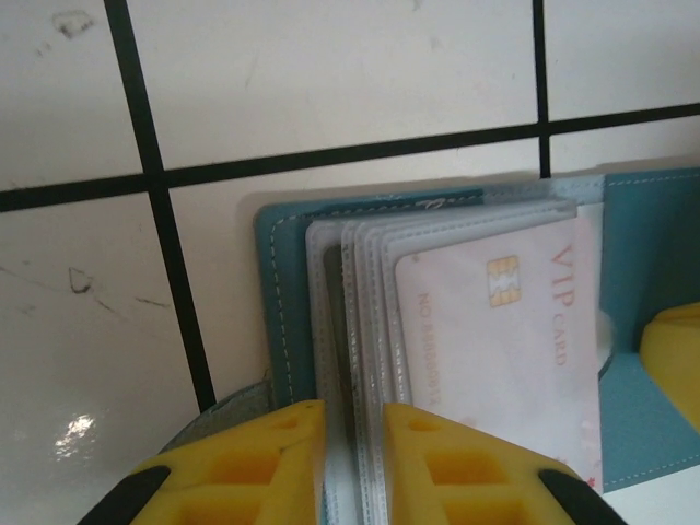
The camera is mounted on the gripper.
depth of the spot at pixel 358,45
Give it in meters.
Approx. 0.098 m
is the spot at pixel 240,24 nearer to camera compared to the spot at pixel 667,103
Yes
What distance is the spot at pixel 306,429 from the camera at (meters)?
Approx. 0.076 m
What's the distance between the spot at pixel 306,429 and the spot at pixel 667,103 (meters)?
Approx. 0.145 m
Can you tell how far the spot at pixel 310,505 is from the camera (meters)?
Approx. 0.068 m
